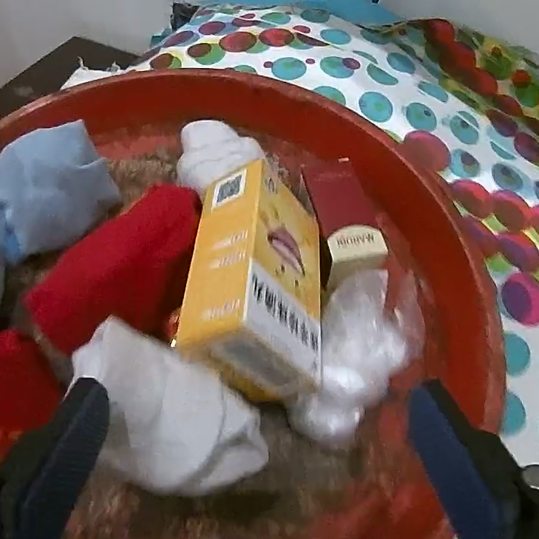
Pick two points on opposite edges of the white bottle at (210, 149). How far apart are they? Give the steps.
Real size ≈ 3.9 cm
Edges: (177, 171), (237, 133)
Apparent size = √((237 - 177)² + (171 - 133)²) = 71 px
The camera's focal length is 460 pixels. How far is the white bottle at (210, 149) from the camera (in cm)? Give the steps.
Distance from the camera = focal length · real size / apparent size = 460 · 3.9 / 71 = 25.3 cm
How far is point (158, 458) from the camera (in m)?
0.141
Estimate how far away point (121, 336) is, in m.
0.148
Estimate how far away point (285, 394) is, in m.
0.169
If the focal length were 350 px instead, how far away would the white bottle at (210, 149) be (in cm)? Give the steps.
Distance from the camera = focal length · real size / apparent size = 350 · 3.9 / 71 = 19.2 cm
